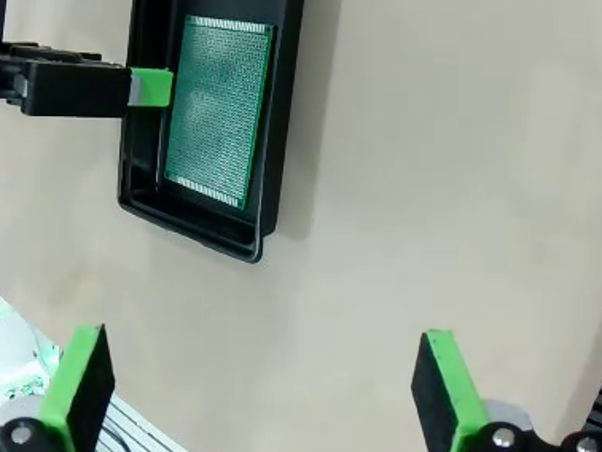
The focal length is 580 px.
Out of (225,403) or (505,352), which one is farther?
(225,403)

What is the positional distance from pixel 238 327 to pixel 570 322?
0.222 metres

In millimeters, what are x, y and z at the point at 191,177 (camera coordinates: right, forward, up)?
(-77, 395, 34)

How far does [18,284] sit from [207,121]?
0.360 m

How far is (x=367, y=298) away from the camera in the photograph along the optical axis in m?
0.328

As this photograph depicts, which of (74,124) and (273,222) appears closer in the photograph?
(273,222)

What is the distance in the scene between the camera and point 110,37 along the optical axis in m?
0.431

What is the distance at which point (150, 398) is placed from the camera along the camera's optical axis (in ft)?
1.532

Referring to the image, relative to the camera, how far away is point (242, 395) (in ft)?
1.311

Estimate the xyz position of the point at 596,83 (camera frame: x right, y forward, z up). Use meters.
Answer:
(0.140, 0.237, 0.064)

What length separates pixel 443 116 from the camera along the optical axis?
285 mm

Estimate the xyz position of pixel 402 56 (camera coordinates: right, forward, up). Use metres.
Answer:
(0.055, 0.293, 0.090)

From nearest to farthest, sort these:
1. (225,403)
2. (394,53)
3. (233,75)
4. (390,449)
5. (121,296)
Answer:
(394,53), (390,449), (233,75), (225,403), (121,296)

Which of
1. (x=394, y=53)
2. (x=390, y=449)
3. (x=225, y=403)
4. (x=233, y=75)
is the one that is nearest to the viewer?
(x=394, y=53)

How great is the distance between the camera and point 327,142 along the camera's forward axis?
1.078ft

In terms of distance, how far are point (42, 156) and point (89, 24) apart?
148 millimetres

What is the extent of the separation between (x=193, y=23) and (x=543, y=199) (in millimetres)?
256

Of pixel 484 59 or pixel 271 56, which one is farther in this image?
pixel 271 56

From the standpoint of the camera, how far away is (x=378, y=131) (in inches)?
12.14

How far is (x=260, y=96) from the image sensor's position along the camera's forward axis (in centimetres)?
34.9

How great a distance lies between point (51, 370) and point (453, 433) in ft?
2.827

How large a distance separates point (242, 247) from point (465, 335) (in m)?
0.140

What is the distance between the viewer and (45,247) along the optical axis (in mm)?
537
